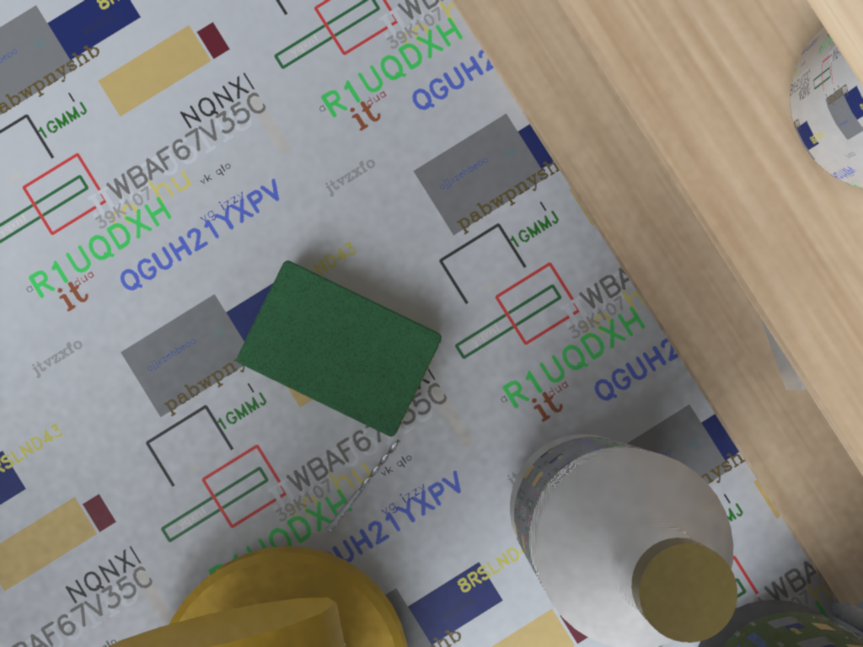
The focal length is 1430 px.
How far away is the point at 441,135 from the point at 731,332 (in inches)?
7.10

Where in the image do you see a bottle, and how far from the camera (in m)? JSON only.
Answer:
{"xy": [625, 542], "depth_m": 0.488}

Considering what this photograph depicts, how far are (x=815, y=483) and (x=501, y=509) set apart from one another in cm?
16.0

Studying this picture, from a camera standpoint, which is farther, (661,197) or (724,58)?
(661,197)

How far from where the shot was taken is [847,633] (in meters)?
0.645

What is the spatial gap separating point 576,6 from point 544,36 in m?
0.217

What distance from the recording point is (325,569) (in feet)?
2.298

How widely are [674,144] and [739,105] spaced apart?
0.028 metres

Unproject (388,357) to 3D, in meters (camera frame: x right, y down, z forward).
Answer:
(-0.021, 0.017, 0.707)

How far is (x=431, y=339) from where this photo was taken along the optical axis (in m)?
0.708

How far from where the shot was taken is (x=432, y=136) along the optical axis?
0.745 meters

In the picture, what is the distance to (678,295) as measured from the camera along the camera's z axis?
2.397ft

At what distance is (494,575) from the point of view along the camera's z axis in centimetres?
73.5

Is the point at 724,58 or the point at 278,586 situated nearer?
the point at 724,58

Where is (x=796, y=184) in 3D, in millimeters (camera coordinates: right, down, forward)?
(132, -51, 519)

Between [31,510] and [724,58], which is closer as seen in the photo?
[724,58]

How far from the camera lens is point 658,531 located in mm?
476

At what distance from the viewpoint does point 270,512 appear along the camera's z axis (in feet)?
2.416
